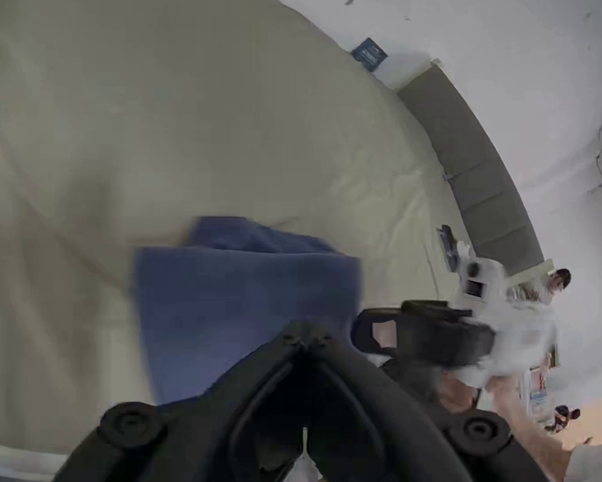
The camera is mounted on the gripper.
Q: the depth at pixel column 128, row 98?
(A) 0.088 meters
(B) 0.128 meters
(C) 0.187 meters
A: C
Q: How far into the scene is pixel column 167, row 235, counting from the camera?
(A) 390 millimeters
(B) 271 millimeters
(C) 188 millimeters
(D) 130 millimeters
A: C
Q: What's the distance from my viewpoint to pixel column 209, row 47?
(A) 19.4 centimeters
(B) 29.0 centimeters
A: B
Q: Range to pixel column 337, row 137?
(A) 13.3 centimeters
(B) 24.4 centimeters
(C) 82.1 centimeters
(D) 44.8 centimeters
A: D
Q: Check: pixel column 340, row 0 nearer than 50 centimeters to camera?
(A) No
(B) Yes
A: A
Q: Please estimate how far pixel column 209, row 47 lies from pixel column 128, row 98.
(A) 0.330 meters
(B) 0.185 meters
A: B
